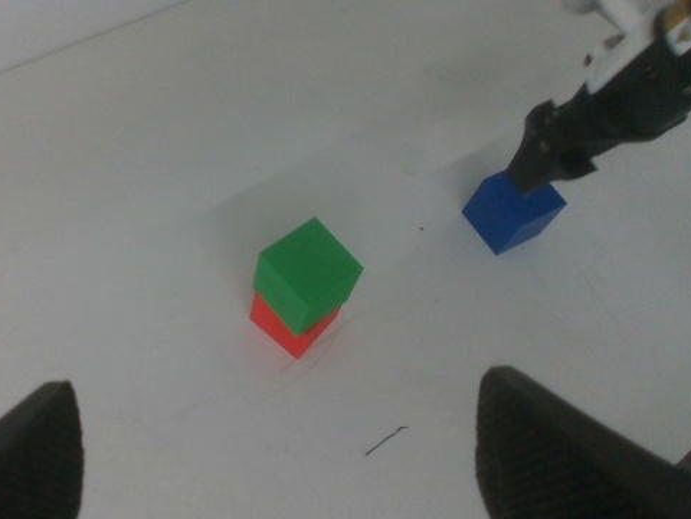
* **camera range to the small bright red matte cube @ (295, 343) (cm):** 47.1
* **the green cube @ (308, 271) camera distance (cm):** 40.7
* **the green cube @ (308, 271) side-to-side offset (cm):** right by 2.6
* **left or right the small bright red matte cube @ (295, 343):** right
